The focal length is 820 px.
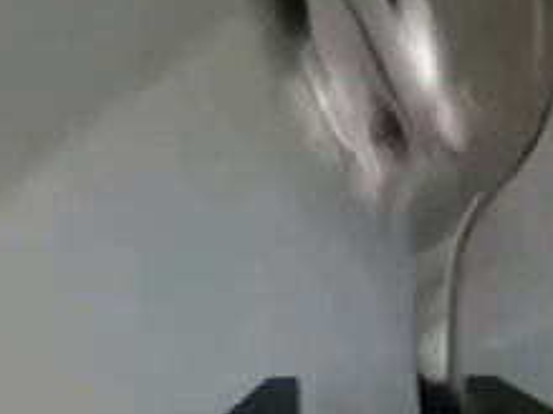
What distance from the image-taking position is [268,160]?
14.0cm

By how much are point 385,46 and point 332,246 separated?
3.4 centimetres

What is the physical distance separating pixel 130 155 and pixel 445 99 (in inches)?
2.33

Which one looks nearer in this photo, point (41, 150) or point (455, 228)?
point (455, 228)

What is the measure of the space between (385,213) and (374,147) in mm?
11

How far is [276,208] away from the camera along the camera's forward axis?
0.452 ft

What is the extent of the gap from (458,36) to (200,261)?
0.055 m

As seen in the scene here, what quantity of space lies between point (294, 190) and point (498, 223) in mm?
34

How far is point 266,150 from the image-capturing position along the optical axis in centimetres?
14.1

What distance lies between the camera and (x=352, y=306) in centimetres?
13.1

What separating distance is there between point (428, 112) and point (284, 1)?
0.043 metres

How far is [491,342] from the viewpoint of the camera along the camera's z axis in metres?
0.124

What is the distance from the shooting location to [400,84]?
12.0 centimetres

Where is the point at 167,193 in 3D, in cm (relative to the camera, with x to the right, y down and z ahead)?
(-1.9, -0.2, 14.3)

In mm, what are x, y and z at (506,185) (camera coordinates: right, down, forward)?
(37, -3, 129)

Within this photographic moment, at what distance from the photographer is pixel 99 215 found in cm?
14.6

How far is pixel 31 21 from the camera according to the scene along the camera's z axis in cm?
16.1

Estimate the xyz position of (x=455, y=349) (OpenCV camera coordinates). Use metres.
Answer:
(0.028, 0.022, 0.125)

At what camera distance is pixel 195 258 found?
0.139 m
